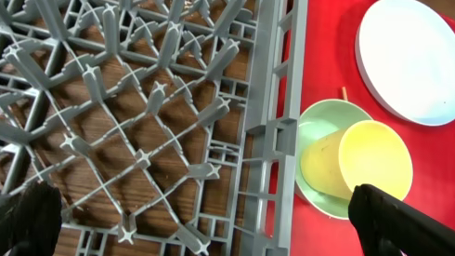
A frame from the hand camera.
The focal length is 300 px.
With respect to the fingers, the pale green bowl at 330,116 is located on the right.
The fingertips would draw even with the yellow-green cup after a forward move of 143 mm.
Measured from the fingertips, the plate at 409,54 is 445 mm away.
The forward distance from the fingertips along the gripper's axis to the pale green bowl is 224 mm.
Measured left/right from the fingertips, the yellow-green cup sits 134 mm right.
